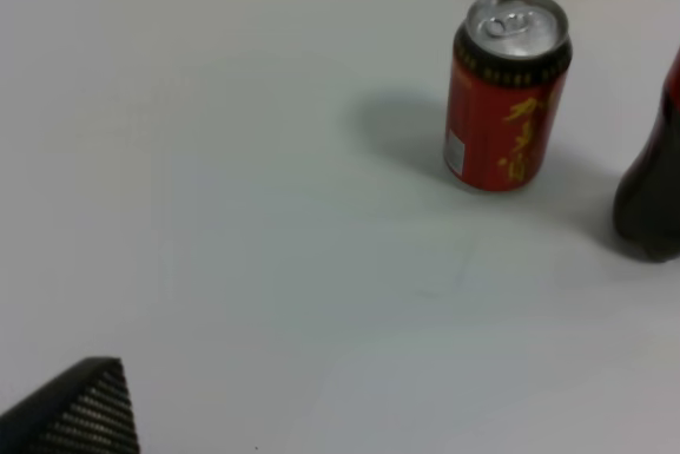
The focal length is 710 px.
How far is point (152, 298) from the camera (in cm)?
41.2
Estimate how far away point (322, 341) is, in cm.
39.2
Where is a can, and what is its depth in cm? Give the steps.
Location: (510, 93)
Edges: (450, 86), (559, 96)
Size in pixels = sqrt((559 - 450)^2 + (96 - 86)^2) = 109 px
Physical size: about 6.1 cm
Distance = focal length * physical size / size in pixels = 710 * 6.1 / 109 = 39.7 cm
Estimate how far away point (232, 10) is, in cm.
58.4
